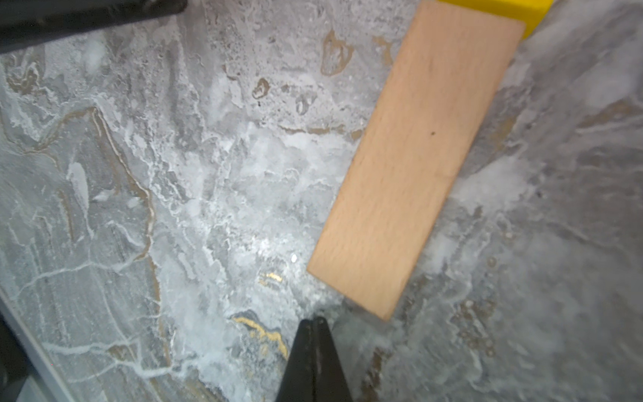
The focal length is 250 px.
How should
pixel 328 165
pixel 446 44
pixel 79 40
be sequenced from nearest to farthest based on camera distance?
pixel 446 44 < pixel 328 165 < pixel 79 40

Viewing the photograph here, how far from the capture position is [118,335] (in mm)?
127

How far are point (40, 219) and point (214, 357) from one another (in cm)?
13.5

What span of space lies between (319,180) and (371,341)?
0.058 metres

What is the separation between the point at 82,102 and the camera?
13.6cm

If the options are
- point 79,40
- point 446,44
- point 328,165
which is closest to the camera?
point 446,44

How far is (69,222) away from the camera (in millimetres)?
138

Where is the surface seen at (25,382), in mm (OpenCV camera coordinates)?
(-171, 98, 145)

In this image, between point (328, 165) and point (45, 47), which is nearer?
point (328, 165)

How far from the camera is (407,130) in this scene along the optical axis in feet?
0.252

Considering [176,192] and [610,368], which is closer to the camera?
[610,368]

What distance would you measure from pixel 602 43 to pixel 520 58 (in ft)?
0.068

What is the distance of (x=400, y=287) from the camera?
78mm

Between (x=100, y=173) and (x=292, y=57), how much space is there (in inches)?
4.63

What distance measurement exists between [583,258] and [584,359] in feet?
0.088

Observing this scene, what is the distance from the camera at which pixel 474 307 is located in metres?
0.085

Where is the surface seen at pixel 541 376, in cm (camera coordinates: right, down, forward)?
(6.6, 4.9, 8.0)

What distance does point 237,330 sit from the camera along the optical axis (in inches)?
4.29

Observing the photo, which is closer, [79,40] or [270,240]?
[270,240]

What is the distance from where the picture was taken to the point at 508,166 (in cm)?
8.3

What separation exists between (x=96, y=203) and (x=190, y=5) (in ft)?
0.354

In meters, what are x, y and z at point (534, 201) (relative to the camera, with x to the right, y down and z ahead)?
(0.066, 0.000, 0.081)

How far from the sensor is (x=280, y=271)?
104 mm
